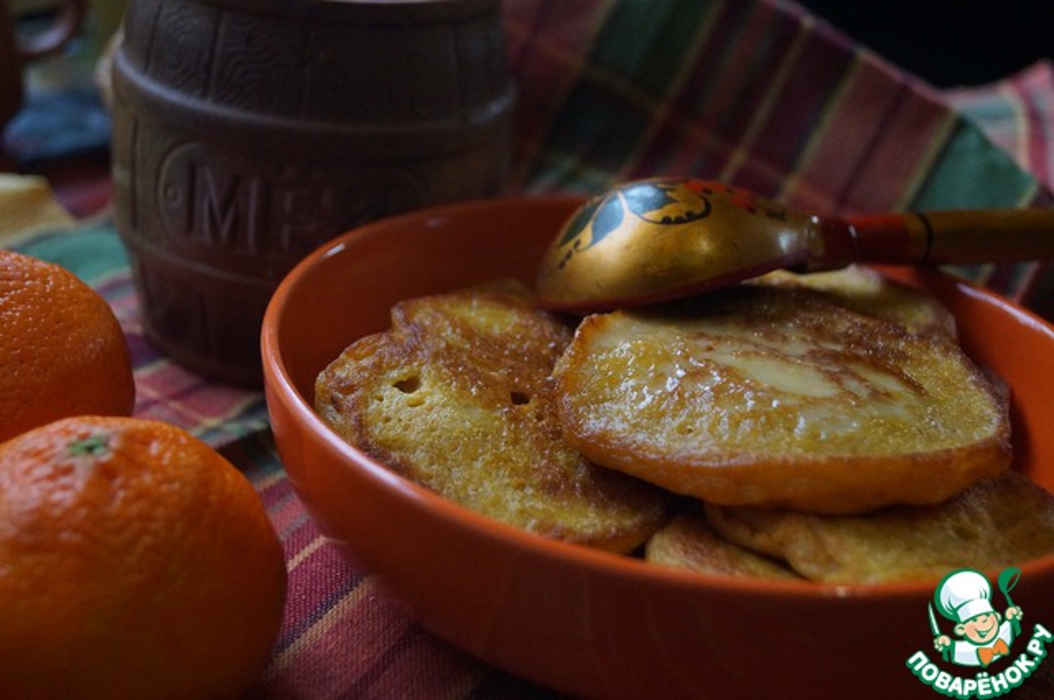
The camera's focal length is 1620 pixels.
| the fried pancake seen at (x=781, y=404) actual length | 9.0 cm |
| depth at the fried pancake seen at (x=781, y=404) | 31.1 cm |
